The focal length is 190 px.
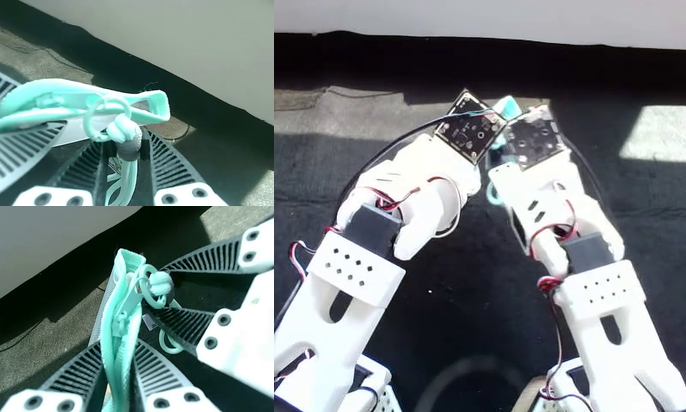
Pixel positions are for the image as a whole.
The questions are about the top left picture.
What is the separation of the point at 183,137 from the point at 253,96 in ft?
0.543

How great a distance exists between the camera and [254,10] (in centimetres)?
29.1

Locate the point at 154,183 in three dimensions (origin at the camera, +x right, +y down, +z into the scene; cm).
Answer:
(0.9, 3.6, 8.5)

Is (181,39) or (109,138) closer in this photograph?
(109,138)

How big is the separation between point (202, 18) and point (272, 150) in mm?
292

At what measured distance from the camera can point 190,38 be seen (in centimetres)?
36.1

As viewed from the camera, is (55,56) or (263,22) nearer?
(263,22)

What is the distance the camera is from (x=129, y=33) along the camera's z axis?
1.342 feet

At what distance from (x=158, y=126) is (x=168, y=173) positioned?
0.895ft

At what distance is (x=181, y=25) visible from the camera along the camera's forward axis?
353 millimetres

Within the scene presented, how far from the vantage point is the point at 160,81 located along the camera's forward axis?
45.0cm

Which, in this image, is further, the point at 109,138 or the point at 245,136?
the point at 245,136

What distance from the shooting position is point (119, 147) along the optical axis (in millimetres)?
115

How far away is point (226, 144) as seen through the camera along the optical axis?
372mm

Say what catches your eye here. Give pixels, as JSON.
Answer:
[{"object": "mint ring", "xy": [87, 122]}, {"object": "pull cord", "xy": [127, 139]}]

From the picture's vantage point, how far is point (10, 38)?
42.6cm

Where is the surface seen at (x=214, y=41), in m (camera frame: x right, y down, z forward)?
(0.142, -0.105, 0.348)

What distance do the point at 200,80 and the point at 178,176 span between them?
351mm
